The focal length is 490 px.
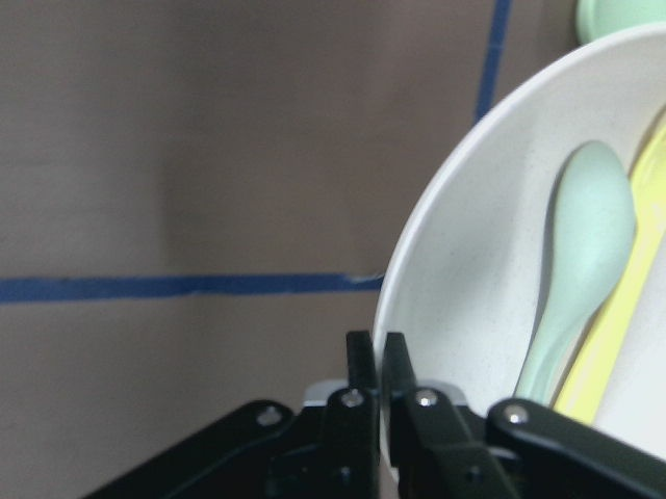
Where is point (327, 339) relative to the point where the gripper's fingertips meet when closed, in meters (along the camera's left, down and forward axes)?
(0.019, 0.007, 0.085)

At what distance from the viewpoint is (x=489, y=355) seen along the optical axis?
0.191 meters

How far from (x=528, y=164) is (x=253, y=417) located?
0.409ft

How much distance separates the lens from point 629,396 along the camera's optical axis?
0.223 meters

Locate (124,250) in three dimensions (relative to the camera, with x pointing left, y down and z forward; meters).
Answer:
(0.089, 0.001, 0.199)

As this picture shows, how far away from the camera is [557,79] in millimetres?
151

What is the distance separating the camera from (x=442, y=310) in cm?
17.5

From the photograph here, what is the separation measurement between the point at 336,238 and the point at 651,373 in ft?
0.516

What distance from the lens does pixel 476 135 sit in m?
0.146

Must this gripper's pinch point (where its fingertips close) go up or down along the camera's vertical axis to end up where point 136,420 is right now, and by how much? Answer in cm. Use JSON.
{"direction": "down", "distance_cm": 3.8}

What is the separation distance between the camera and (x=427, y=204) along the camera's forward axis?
14.1cm

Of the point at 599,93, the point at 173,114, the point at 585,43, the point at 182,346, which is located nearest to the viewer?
the point at 599,93

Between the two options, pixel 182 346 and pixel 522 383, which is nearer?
pixel 522 383

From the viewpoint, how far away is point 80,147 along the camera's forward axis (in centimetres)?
18.4

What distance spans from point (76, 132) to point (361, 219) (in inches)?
4.92

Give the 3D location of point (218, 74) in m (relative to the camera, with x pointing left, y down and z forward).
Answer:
(0.050, -0.070, 0.196)

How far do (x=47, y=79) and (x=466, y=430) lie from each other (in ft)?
0.592

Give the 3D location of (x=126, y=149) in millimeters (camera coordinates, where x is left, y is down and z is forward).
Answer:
(84, -39, 190)

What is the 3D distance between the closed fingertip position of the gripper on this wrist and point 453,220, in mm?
54

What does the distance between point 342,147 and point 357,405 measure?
0.140m

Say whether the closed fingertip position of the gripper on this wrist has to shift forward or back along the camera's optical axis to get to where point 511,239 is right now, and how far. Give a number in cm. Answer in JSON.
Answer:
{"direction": "forward", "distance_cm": 2.2}

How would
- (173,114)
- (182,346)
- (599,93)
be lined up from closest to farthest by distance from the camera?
(599,93)
(173,114)
(182,346)

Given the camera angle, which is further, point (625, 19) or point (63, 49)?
point (625, 19)

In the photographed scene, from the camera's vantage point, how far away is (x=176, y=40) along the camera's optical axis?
0.615ft

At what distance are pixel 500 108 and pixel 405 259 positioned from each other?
0.055 m

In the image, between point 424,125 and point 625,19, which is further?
point 625,19

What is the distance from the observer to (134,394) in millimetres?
213
